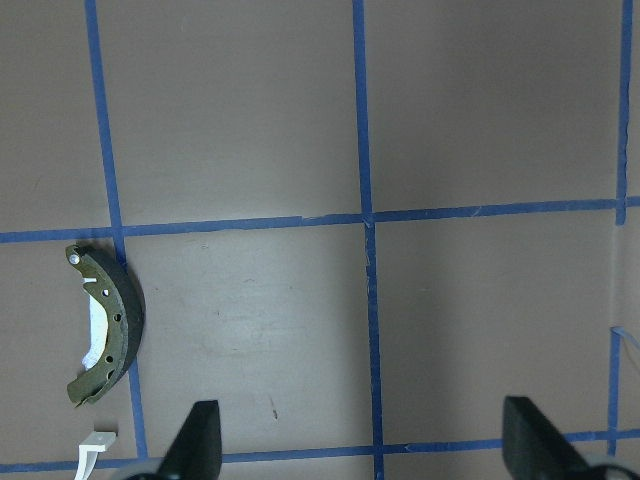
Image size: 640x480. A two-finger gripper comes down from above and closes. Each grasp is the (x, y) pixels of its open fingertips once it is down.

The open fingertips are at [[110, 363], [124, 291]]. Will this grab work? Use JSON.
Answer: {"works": false, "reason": "too_narrow"}

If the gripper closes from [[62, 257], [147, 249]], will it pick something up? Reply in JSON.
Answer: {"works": false, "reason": "slips"}

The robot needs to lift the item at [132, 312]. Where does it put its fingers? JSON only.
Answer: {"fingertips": [[82, 322], [151, 326]]}

